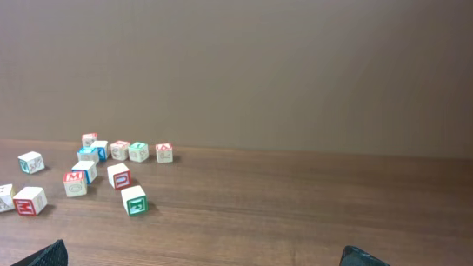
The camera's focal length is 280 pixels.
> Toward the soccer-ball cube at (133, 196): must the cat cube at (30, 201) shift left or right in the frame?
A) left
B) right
B
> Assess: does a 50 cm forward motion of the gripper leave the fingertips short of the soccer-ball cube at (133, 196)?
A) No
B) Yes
A
